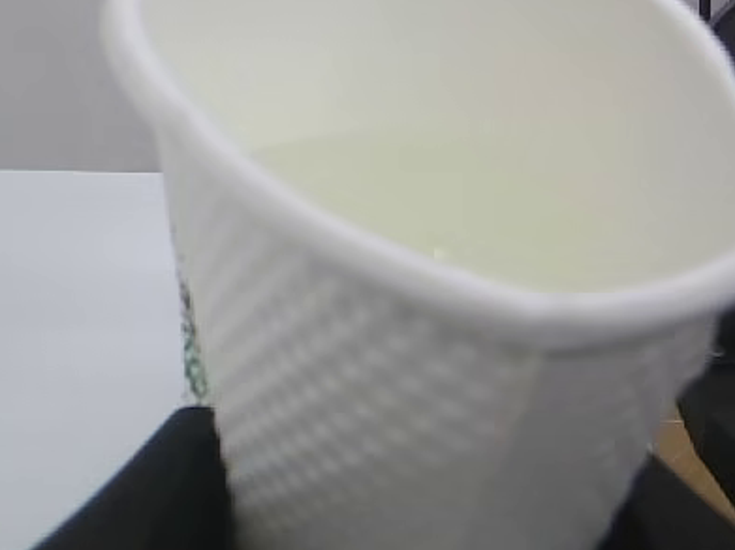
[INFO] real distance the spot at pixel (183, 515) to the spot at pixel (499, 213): 5.9 cm
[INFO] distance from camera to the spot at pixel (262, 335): 8.0 cm
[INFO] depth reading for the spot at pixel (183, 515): 9.8 cm
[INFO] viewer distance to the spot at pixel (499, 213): 12.8 cm
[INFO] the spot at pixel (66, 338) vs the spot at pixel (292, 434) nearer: The spot at pixel (292, 434)
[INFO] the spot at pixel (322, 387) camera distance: 7.7 cm
